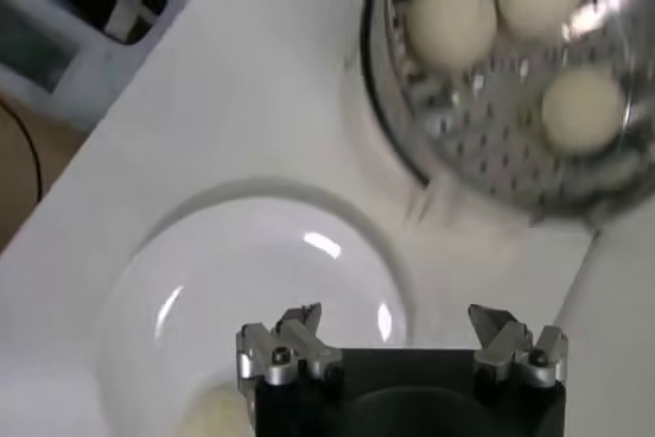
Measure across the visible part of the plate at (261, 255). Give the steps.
True size ~ 30.6 cm
Edges: (96, 355), (375, 250)
Apparent size = sqrt((375 - 96)**2 + (355 - 250)**2) = 298 px
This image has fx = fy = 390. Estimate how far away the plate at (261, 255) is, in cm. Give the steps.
Distance from the camera = focal length * true size / apparent size = 390 * 30.6 / 298 = 40.0 cm
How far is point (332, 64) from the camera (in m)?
0.465
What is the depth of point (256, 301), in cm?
43.1
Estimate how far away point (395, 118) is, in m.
0.304
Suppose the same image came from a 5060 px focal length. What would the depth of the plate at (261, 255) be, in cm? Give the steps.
Distance from the camera = focal length * true size / apparent size = 5060 * 30.6 / 298 = 519.6 cm
